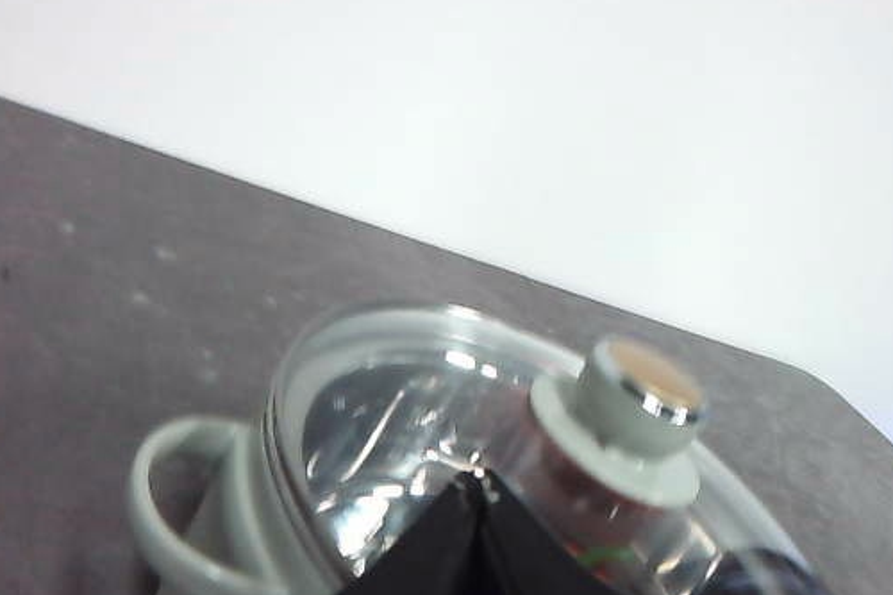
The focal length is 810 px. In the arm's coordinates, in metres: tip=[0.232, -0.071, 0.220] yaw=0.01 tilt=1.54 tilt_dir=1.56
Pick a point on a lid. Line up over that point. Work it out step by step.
Lid: at (411, 424)
Going straight down, the gripper lands: below the picture
Offset right in the picture ≈ 0.022 m
Offset up in the picture ≈ 0.211 m
Picture right, in the arm's axes = (cos(yaw), sin(yaw)) = (cos(0.01), sin(0.01)) = (1.000, 0.010)
Picture up, in the arm's axes = (-sin(yaw), cos(yaw)) = (-0.010, 1.000)
Move = offset right × picture right + offset up × picture up = 0.022 × (1.000, 0.010) + 0.211 × (-0.010, 1.000) = (0.020, 0.211) m
Target = tip + move = (0.232, -0.071) + (0.020, 0.211) = (0.252, 0.140) m
Distance to move = √(0.020² + 0.211²) = 0.212 m
Lined up before moving (within 0.02 m)? 0.212 ≥ 0.02, so no
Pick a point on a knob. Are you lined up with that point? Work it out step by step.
Knob: at (640, 401)
Going straight down, the gripper lands: below the picture
Offset right in the picture ≈ 0.070 m
Offset up in the picture ≈ 0.125 m
Picture right, in the arm's axes = (cos(yaw), sin(yaw)) = (cos(0.01), sin(0.01)) = (1.000, 0.010)
Picture up, in the arm's axes = (-sin(yaw), cos(yaw)) = (-0.010, 1.000)
Move = offset right × picture right + offset up × picture up = 0.070 × (1.000, 0.010) + 0.125 × (-0.010, 1.000) = (0.069, 0.126) m
Target = tip + move = (0.232, -0.071) + (0.069, 0.126) = (0.301, 0.055) m
Distance to move = √(0.069² + 0.126²) = 0.144 m
Lined up (within 0.02 m)? 0.144 ≥ 0.02, so no
